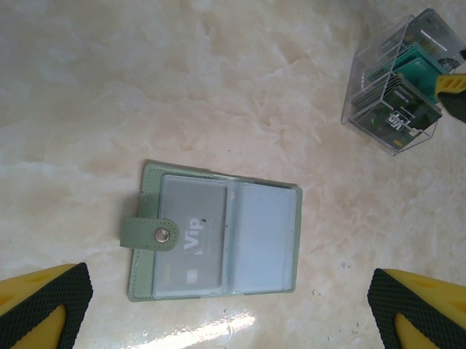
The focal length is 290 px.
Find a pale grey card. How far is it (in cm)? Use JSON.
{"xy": [191, 243], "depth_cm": 23.2}
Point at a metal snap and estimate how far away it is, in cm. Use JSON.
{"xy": [163, 235], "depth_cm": 20.2}
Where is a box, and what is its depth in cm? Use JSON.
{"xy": [364, 109], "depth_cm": 31.5}
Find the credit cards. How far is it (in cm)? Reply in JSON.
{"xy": [415, 69], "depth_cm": 31.0}
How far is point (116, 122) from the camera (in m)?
0.216
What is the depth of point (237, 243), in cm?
25.3
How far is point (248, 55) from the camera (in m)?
0.277
